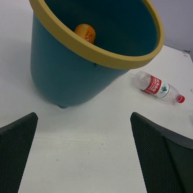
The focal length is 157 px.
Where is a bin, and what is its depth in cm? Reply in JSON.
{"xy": [64, 76], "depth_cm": 28.7}
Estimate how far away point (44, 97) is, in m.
0.441
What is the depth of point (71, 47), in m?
0.205
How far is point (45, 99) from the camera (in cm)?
44.0
